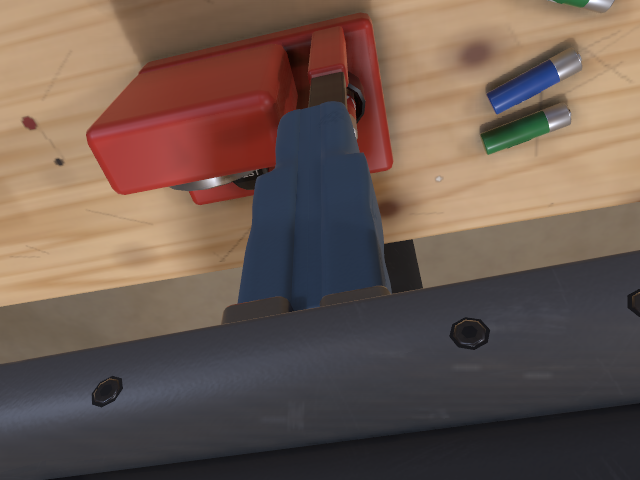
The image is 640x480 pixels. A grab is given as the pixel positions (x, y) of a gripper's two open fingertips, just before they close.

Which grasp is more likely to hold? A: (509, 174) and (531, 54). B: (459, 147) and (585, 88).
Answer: B

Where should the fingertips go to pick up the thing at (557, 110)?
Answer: [[466, 139], [579, 110]]

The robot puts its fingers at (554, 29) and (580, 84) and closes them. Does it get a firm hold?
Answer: Yes

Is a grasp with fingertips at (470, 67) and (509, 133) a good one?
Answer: No

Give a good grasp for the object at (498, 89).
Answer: [[472, 108], [594, 53]]

